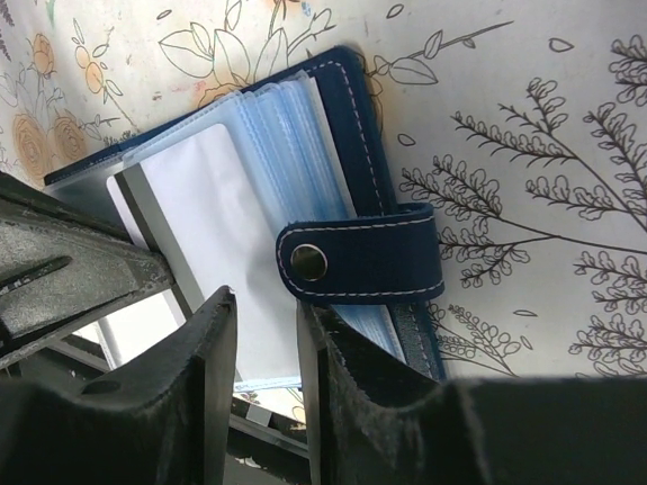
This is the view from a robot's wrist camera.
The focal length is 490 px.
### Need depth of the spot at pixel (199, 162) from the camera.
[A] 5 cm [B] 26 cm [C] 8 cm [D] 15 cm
[D] 15 cm

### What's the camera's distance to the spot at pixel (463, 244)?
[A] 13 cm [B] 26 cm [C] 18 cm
[A] 13 cm

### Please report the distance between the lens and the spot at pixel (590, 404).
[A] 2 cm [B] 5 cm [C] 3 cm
[C] 3 cm

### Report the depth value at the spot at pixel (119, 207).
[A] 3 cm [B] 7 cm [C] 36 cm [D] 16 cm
[D] 16 cm

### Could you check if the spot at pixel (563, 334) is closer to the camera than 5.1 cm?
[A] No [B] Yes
[A] No

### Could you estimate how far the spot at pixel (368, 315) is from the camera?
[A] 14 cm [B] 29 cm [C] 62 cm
[A] 14 cm

